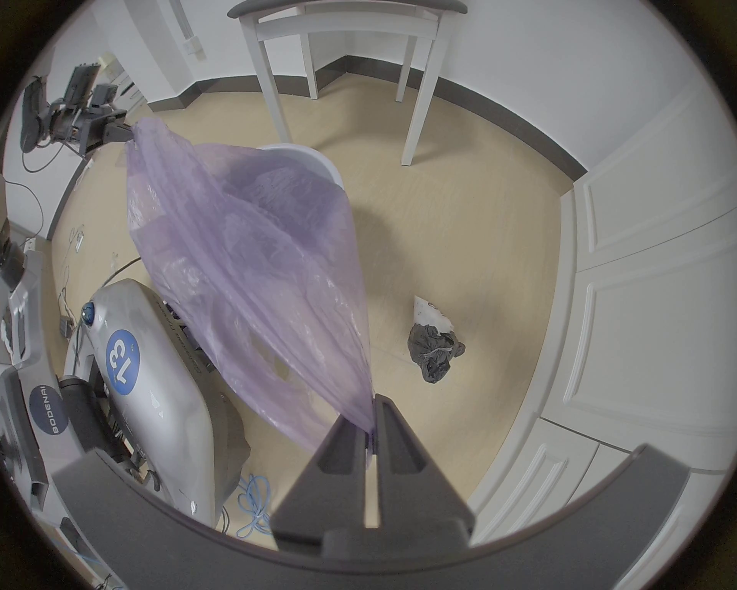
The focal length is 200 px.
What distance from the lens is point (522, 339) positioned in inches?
17.79

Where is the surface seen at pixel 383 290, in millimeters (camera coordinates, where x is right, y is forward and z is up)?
(34, 455, 12)

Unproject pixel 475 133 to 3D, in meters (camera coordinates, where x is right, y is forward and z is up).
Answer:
(0.409, 0.566, 0.619)

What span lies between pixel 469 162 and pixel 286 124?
1.839ft

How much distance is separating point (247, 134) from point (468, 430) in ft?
3.780

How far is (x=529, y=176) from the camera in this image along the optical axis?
1.800 ft

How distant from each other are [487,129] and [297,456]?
4.123 feet

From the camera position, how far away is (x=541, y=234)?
0.508m

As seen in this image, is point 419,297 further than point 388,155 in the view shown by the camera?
No

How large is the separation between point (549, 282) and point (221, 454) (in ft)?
2.894

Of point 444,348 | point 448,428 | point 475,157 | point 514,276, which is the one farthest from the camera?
point 475,157

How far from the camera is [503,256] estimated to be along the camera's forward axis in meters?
0.485

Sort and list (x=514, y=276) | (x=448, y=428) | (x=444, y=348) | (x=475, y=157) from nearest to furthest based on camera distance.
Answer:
(x=444, y=348) → (x=448, y=428) → (x=514, y=276) → (x=475, y=157)

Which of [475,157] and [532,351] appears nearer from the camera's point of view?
[532,351]

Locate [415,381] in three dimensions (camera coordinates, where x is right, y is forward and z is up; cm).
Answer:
(10.7, 42.6, -19.5)

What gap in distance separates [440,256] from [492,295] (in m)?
0.172

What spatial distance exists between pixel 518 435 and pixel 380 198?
2.408 ft

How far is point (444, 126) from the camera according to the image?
1.838 feet

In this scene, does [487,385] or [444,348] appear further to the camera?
[487,385]

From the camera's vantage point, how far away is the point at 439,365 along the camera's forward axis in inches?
11.18

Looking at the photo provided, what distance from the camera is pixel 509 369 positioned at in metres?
0.439

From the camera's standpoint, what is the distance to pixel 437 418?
1.358 feet

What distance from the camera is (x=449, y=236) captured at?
0.485m
